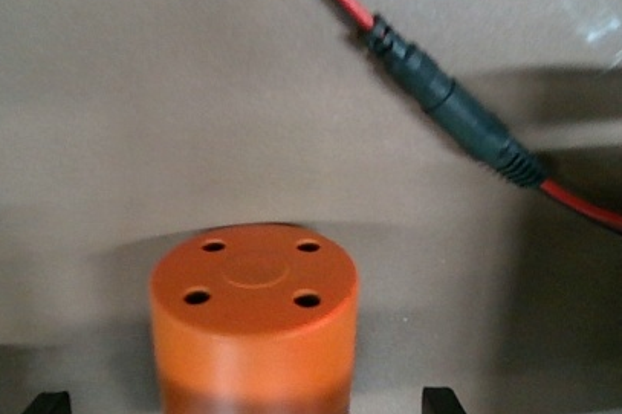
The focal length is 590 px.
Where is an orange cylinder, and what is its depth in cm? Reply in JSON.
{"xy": [254, 303], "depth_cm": 12.0}
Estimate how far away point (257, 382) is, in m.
0.114
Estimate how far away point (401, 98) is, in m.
0.142
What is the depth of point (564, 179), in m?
0.157
